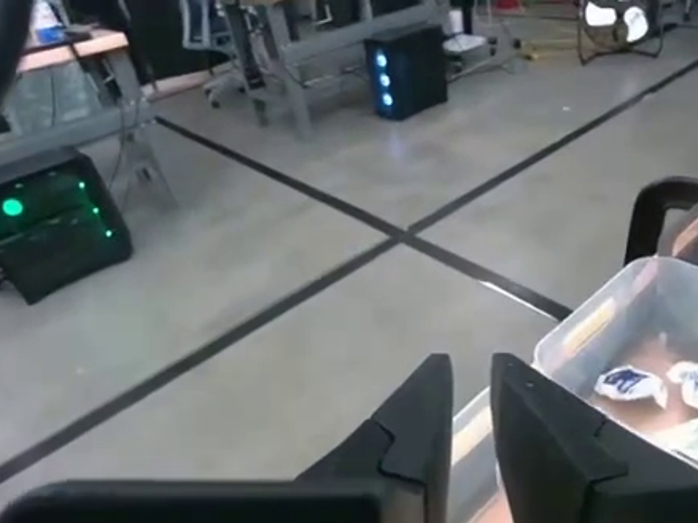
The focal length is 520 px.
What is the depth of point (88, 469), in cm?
147.9
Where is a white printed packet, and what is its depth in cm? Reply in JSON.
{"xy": [625, 383], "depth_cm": 34.9}
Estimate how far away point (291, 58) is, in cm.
322.4
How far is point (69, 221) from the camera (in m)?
2.229
